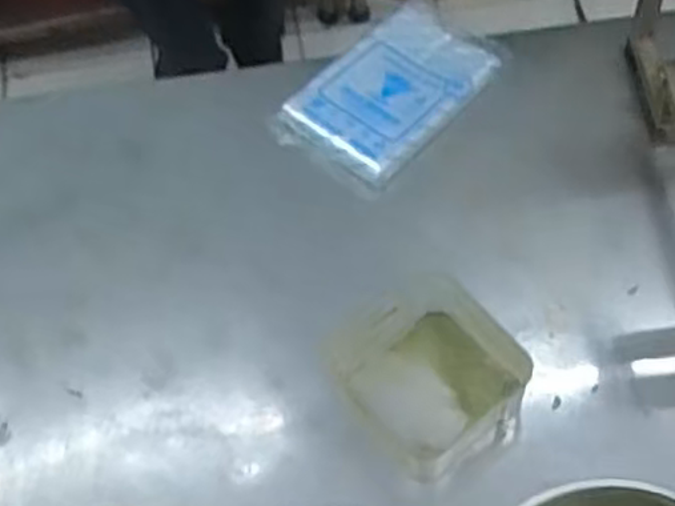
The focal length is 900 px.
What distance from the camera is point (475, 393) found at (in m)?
0.596

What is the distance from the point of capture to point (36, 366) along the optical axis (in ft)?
2.076

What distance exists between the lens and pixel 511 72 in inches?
28.22

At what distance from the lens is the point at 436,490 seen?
0.571 metres

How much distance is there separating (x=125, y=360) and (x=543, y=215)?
1.027ft

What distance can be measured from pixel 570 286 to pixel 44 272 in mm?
371

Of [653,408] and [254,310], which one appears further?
[254,310]

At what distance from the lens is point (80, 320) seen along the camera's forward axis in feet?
2.108

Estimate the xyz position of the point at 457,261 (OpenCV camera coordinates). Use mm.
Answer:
(88, 7, 643)

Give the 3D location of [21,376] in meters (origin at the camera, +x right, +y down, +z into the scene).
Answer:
(-0.210, 0.084, 0.630)

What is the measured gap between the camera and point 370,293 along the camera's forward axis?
25.25 inches

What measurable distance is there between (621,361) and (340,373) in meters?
0.196

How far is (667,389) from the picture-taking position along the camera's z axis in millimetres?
594

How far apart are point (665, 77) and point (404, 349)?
0.279m

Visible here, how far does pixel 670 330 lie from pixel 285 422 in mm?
288

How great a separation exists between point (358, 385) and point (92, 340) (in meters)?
0.186

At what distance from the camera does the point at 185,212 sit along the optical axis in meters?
0.683

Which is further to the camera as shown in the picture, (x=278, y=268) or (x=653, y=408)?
(x=278, y=268)

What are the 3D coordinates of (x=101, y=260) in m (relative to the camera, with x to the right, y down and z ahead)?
(-0.164, 0.006, 0.661)

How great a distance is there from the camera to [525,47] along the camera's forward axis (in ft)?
2.415
